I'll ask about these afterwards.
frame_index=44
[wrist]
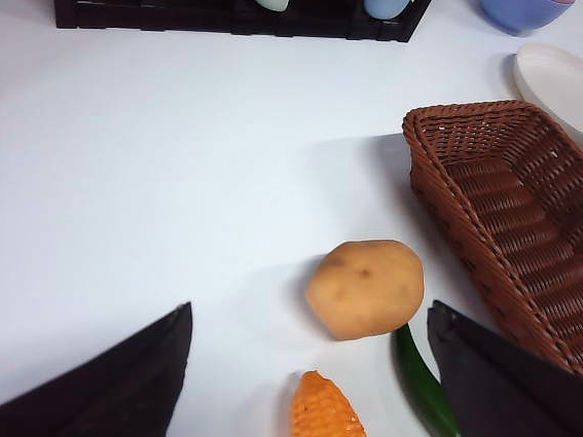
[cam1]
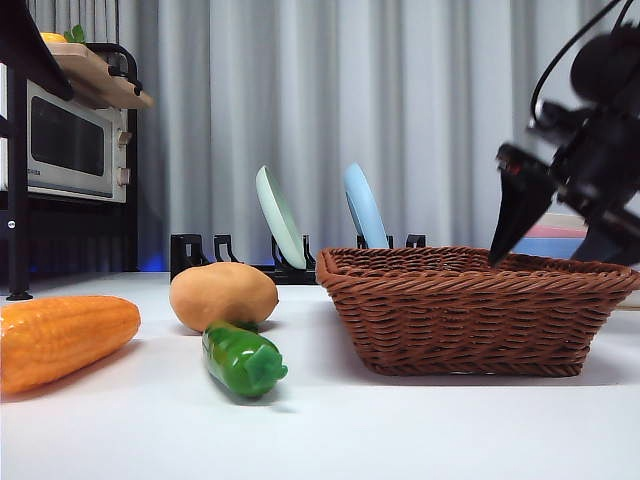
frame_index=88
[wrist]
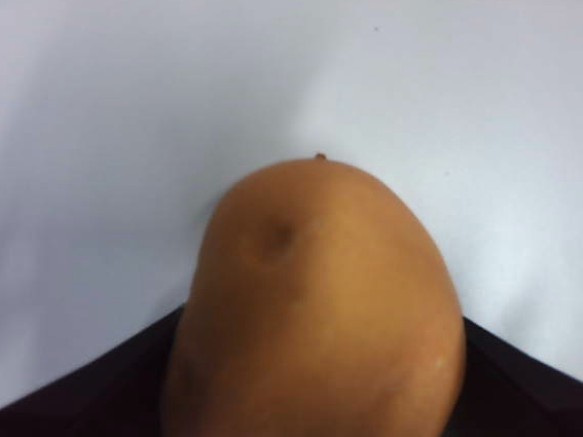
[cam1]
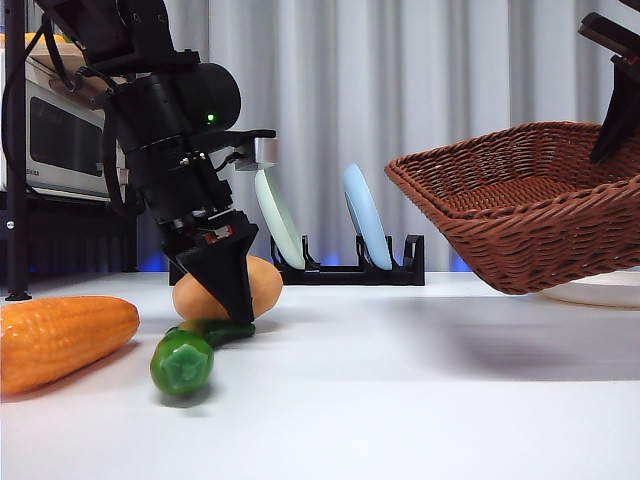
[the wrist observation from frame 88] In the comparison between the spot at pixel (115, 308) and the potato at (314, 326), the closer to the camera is the potato at (314, 326).
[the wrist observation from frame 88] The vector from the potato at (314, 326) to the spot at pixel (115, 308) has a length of 10.0 centimeters.
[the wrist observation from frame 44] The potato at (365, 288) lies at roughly 29.0 centimeters from the camera.
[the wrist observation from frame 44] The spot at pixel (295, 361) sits 31.5 centimeters from the camera.
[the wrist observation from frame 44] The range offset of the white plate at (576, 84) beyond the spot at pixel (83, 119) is 29.9 centimeters.
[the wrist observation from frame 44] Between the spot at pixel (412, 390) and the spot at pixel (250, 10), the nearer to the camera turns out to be the spot at pixel (412, 390).
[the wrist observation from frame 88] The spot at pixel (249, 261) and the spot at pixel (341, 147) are 7.6 centimeters apart.
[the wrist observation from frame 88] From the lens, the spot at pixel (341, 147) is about 15.2 centimeters away.
